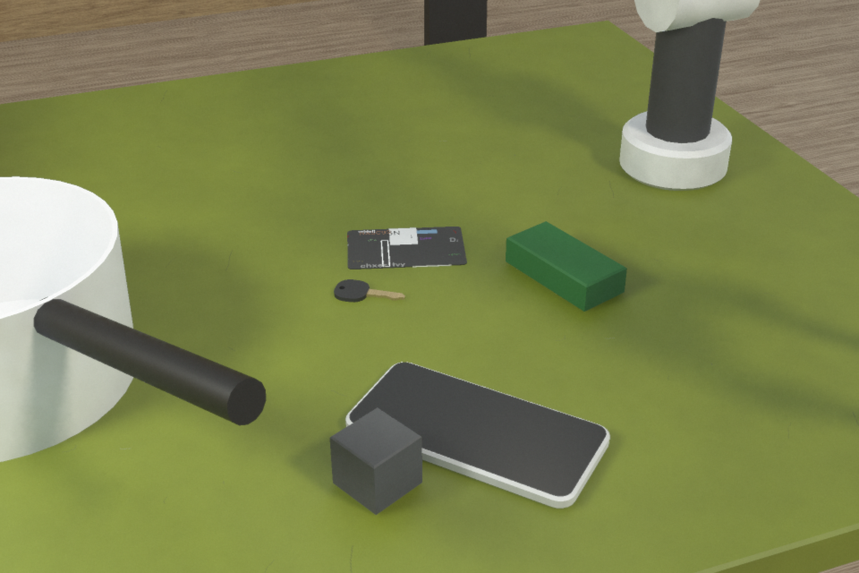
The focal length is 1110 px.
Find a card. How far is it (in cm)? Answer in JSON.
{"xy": [405, 248], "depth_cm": 81.8}
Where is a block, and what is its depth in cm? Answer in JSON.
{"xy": [565, 265], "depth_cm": 75.8}
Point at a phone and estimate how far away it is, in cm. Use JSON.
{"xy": [490, 433], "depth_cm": 63.5}
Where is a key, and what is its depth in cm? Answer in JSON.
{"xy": [361, 292], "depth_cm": 76.6}
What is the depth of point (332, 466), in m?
0.605
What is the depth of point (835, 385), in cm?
68.4
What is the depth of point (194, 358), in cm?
51.3
